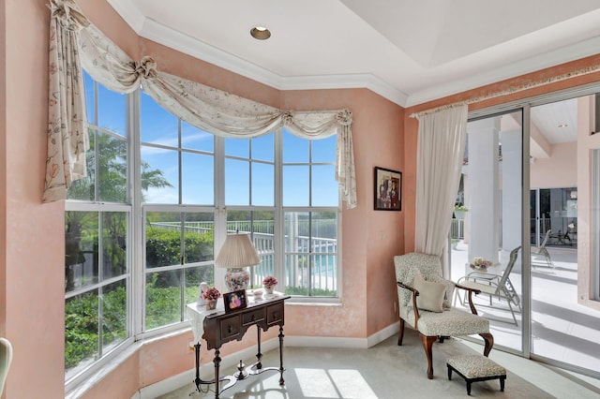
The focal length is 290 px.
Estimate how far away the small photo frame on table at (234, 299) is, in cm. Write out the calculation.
Edge pixels: (223, 303), (247, 297)
Actual size ≈ 18.0 cm
Size in pixels = sqrt((247 - 223)^2 + (303 - 297)^2) = 25 px
Depth = focal length * actual size / size in pixels = 290 * 18.0 / 25 = 208.8 cm
